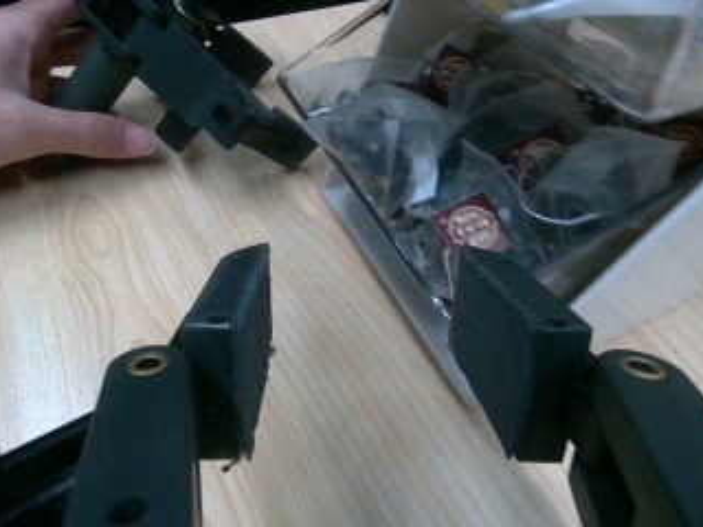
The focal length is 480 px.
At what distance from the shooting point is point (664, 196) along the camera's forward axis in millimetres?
129

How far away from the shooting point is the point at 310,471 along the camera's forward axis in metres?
0.172

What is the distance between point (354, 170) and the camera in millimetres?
165

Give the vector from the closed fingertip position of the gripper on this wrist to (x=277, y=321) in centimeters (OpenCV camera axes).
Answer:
(-3.3, 1.7, 9.7)

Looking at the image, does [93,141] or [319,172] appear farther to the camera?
[319,172]

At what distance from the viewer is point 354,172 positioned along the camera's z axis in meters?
0.165

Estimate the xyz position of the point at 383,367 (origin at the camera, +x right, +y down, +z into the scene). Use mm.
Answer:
(13, 44, 202)

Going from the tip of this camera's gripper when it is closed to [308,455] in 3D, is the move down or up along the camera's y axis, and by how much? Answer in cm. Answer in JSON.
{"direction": "down", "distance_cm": 6.3}

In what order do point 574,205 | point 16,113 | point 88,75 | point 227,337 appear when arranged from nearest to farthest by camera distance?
1. point 227,337
2. point 574,205
3. point 16,113
4. point 88,75

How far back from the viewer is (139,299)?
207 mm

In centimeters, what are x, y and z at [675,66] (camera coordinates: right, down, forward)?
(6.4, -3.9, 9.9)

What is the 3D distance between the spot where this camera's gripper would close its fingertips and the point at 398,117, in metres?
0.079

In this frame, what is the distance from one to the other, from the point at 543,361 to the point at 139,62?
0.199m

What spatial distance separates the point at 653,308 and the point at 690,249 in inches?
2.51

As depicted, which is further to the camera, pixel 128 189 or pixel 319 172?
pixel 319 172

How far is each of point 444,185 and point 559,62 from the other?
0.194 feet

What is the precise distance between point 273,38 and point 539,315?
13.69 inches

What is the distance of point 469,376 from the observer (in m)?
0.102

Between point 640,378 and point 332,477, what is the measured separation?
12.8 cm

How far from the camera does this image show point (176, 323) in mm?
202

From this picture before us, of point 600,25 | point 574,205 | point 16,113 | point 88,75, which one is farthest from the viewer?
point 88,75

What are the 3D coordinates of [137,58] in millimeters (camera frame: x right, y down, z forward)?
(-92, -88, 196)

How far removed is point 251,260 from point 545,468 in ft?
0.493

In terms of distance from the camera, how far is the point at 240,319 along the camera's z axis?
7.5 cm

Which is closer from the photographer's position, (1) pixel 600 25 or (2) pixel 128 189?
(1) pixel 600 25

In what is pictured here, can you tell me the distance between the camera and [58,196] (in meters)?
0.239

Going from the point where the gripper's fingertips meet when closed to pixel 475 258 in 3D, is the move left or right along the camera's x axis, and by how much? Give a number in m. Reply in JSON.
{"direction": "right", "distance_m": 0.025}
